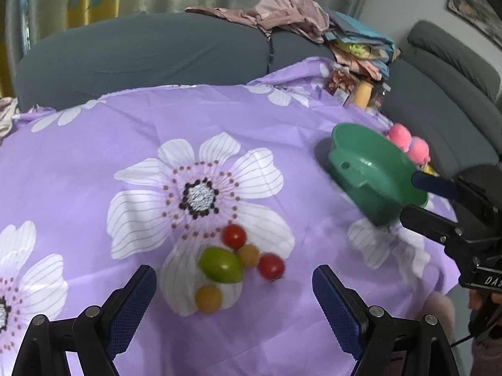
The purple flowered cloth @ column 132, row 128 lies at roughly 313 millimeters from the camera.
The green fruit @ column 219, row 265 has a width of 44 millimeters.
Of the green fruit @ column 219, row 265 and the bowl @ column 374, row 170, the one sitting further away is the bowl.
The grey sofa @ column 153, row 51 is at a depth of 415 millimeters.
